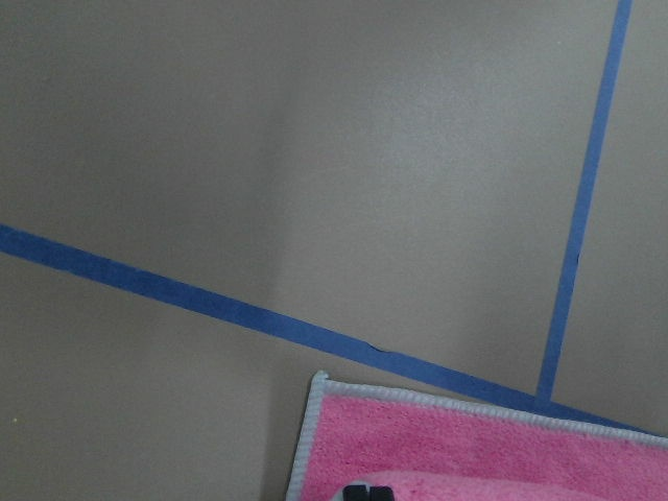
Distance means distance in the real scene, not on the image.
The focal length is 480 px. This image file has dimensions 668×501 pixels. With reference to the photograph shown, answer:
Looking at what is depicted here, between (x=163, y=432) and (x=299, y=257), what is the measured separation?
0.09 metres

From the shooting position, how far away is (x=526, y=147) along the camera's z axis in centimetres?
26.3

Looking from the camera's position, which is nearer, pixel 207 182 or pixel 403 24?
pixel 207 182

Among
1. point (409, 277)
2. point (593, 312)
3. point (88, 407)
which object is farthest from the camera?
point (593, 312)

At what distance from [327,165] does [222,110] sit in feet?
0.17

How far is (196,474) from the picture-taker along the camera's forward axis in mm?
204

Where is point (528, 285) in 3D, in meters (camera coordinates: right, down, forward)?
(0.103, 0.017, 0.257)

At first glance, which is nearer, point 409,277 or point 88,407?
point 88,407

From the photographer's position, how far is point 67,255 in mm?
194

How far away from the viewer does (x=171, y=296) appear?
0.20m

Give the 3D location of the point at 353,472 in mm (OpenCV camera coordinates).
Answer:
(9, 100, 221)

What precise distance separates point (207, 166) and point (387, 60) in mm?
105

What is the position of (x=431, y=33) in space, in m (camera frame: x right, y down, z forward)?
(0.050, -0.113, 0.249)

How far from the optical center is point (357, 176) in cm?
23.2

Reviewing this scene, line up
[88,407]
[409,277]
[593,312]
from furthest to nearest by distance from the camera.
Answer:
[593,312], [409,277], [88,407]

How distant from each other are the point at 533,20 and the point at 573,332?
0.17 metres

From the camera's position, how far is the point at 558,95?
0.27 m

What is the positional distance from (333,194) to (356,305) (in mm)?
53

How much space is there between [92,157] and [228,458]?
0.455ft

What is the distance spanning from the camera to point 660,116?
29.3cm

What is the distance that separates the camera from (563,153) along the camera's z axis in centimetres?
27.0

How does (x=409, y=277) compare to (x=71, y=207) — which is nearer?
(x=71, y=207)

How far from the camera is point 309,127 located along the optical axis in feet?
0.74
